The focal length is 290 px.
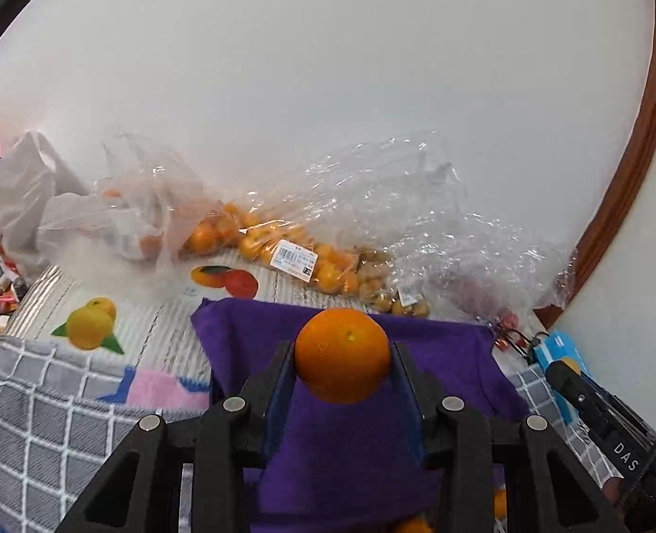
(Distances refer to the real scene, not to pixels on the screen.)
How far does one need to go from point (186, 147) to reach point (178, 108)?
0.060m

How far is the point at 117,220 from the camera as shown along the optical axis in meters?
0.223

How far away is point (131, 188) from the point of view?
203 mm

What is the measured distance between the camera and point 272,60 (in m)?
0.299

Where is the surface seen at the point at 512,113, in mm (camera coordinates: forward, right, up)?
(347, 291, 252)

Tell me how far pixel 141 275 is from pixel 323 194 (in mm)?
241

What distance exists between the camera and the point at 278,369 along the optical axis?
9.5cm

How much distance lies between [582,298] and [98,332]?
2.929 ft

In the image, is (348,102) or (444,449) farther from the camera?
(348,102)

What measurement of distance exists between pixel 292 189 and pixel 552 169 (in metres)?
0.480

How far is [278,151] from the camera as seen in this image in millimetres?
373

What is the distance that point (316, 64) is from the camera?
0.308 m

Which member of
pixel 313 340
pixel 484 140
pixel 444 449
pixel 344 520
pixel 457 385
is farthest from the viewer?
pixel 484 140

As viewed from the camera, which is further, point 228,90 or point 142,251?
point 228,90

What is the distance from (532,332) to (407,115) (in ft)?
1.573

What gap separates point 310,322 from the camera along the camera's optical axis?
114 millimetres

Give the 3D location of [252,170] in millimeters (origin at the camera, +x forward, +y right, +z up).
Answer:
(383, -107, 136)

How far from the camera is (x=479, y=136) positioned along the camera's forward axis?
37.4 centimetres

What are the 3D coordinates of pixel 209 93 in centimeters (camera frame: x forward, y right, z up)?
(31.4, -16.2, 23.3)

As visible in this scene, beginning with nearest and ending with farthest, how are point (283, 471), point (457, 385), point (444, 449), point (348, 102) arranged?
point (444, 449) → point (283, 471) → point (457, 385) → point (348, 102)

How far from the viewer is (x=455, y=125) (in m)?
0.364

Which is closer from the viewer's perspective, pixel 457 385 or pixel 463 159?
pixel 457 385

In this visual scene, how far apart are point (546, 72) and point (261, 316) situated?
56.8 centimetres
